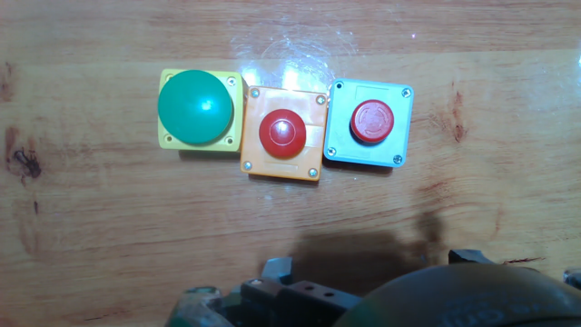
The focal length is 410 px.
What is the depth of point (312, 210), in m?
0.43
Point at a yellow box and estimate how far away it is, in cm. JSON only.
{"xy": [227, 143], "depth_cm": 36.3}
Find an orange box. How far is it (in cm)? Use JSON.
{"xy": [285, 118], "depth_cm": 34.2}
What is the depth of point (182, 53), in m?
0.43
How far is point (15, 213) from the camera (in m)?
0.43
